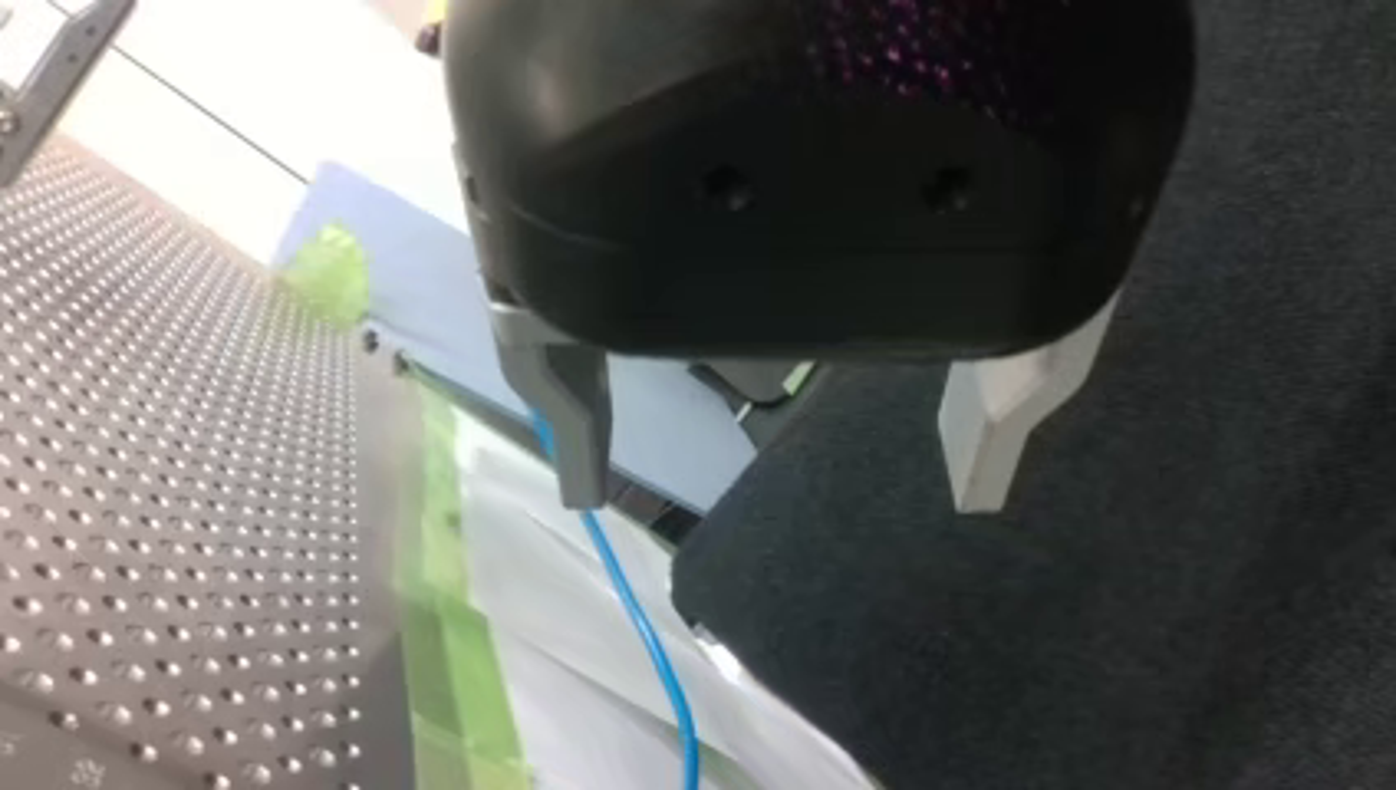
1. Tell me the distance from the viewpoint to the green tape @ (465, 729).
around 37.9 centimetres
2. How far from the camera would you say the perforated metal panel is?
around 35.5 centimetres
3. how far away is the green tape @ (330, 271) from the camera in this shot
around 85.6 centimetres
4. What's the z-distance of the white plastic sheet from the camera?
around 48.2 centimetres
